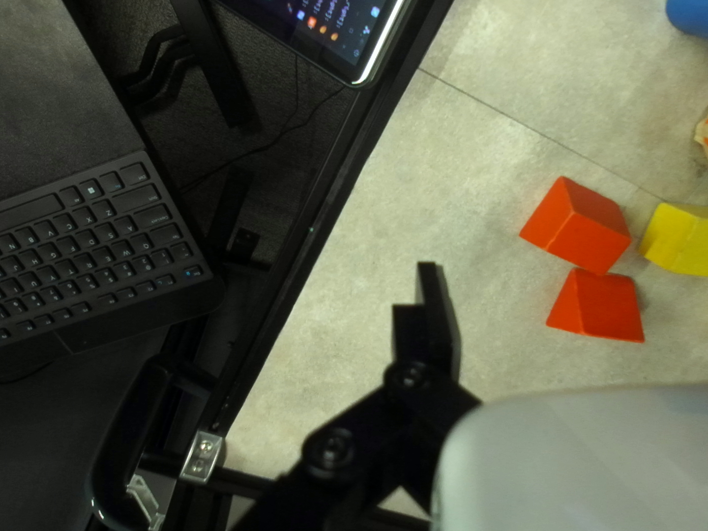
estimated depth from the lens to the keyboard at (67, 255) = 48 cm.
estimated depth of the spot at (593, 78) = 25 cm.
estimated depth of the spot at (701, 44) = 25 cm.
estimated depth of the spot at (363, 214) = 29 cm.
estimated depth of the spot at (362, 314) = 32 cm.
